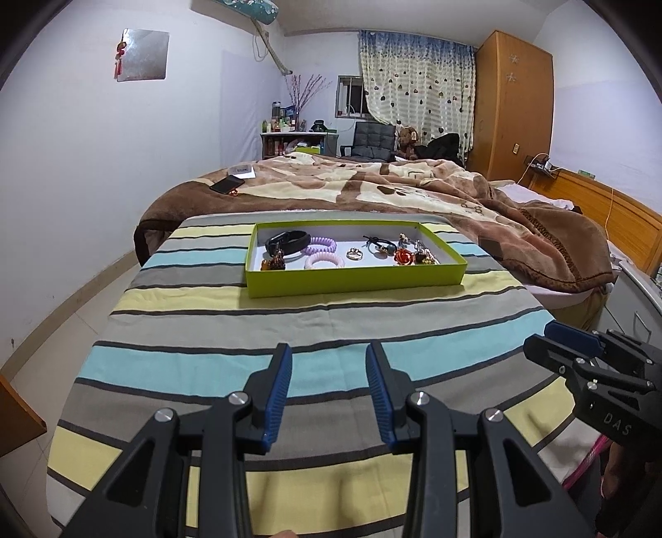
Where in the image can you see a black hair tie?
(380, 245)

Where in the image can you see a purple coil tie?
[319, 246]

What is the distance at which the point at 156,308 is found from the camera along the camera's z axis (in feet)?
0.79

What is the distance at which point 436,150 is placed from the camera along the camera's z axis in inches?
82.88

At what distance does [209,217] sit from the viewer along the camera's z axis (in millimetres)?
480

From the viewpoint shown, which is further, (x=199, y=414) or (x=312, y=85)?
(x=312, y=85)

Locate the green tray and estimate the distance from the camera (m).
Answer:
(356, 286), 0.284 m

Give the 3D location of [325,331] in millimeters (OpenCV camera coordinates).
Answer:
(-2, 44, 234)

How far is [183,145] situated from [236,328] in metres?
1.82

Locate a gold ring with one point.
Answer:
(354,253)

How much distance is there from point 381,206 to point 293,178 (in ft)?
1.54

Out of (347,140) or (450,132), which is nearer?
(450,132)

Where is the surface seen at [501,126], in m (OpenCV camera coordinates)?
(1.365, -1.241, 1.355)

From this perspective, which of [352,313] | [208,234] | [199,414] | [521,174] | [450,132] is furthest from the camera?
[450,132]

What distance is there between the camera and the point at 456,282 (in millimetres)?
312

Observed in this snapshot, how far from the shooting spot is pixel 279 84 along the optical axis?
7.394ft

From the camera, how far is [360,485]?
0.387 ft

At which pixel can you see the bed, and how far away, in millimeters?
(371,186), 978 millimeters

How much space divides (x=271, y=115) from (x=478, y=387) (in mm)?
3041

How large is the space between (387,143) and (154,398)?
8.958 feet

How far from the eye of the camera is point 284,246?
33.5 centimetres

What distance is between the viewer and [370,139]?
2329 millimetres

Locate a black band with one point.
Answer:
(290, 242)
